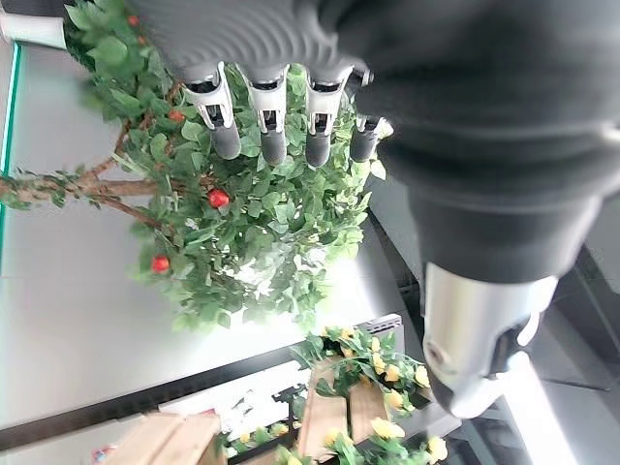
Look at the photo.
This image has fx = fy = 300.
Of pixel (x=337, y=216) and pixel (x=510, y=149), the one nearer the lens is pixel (x=510, y=149).
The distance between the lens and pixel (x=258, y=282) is 989 millimetres.
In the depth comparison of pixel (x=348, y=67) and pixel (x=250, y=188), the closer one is pixel (x=348, y=67).
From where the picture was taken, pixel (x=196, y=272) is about 1006 millimetres away.
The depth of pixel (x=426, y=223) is 65 millimetres.
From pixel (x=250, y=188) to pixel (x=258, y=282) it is 317 millimetres.
